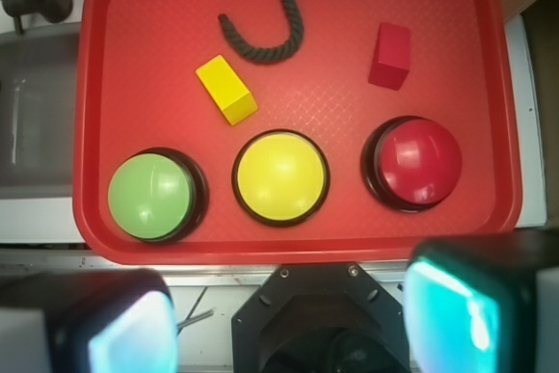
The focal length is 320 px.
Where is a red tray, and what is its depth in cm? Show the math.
Pixel: (150, 29)
Edge pixels: (77, 109), (511, 98)
Apparent size = √((511 - 77)² + (109 - 98)²) = 434 px
Actual size ≈ 40.5 cm
Distance = focal length × actual size / apparent size = 320 × 40.5 / 434 = 29.9 cm
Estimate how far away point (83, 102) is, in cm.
27.7
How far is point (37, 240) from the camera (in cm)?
28.3
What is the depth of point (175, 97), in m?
0.293
